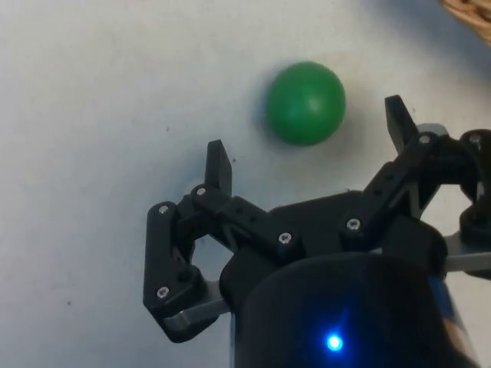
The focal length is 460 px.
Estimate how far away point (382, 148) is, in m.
0.290
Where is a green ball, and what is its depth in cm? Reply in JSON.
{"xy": [305, 101], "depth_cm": 23.5}
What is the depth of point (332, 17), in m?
0.249
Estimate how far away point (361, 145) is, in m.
0.289
